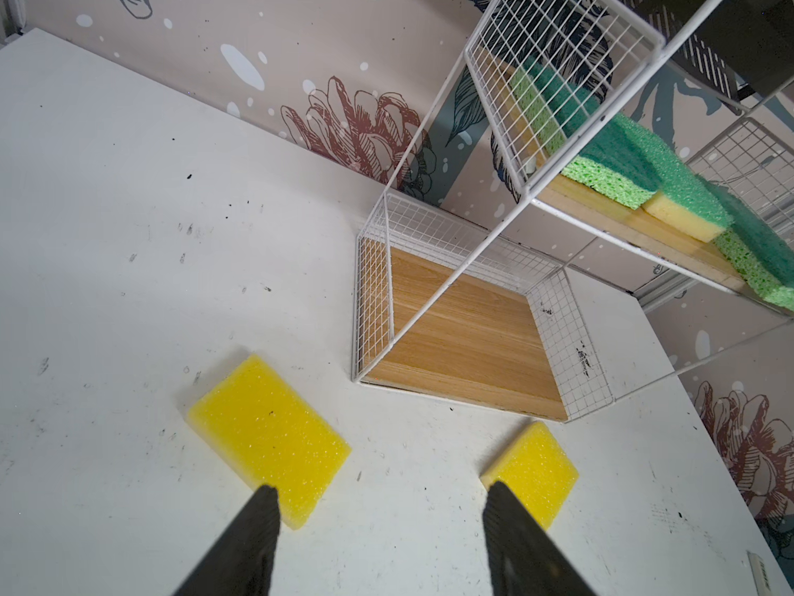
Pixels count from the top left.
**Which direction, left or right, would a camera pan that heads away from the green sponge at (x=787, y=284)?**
left

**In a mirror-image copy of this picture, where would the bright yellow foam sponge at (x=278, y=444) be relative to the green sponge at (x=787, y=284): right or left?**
right

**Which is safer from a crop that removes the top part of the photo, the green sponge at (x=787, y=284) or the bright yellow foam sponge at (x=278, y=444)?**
the bright yellow foam sponge

